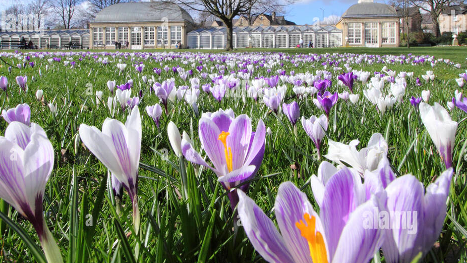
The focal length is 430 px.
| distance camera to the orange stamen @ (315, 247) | 17.0 cm |
